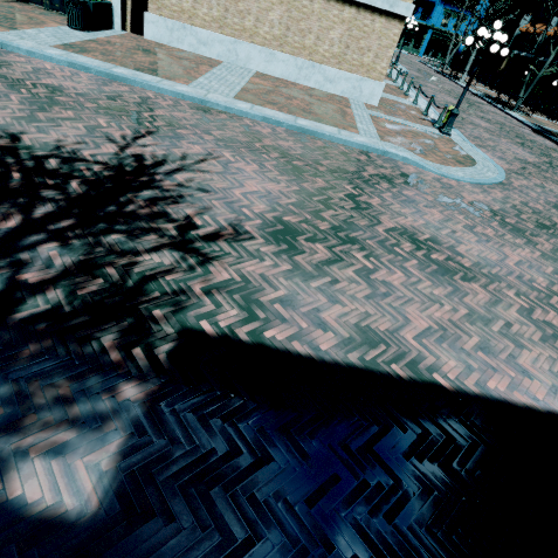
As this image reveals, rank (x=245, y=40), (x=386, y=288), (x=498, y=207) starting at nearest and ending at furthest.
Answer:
(x=386, y=288)
(x=498, y=207)
(x=245, y=40)

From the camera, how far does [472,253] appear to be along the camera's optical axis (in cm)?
658

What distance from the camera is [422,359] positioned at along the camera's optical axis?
423 cm

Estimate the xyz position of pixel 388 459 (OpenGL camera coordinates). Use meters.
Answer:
(0.93, -1.50, -3.24)

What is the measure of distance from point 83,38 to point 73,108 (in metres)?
6.14

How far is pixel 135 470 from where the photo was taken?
2.74 m

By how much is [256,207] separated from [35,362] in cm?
372

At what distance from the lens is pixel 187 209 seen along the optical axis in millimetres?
5440

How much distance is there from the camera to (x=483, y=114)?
21.2m

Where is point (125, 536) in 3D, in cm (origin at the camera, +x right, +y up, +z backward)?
(-93, -156, -246)

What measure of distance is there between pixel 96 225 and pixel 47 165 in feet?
5.53

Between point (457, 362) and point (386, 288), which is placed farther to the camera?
point (386, 288)

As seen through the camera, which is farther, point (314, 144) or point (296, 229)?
point (314, 144)

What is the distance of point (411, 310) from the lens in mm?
4867

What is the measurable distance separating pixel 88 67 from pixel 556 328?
37.1 feet

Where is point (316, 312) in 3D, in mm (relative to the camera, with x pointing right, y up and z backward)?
(442, -383, -4408)

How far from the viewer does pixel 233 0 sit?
12763 mm

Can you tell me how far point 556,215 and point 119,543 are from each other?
1125cm

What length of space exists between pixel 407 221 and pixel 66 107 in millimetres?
7024

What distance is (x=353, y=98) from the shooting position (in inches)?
564

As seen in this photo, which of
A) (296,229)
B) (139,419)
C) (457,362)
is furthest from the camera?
(296,229)

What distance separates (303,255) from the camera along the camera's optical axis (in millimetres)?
5251
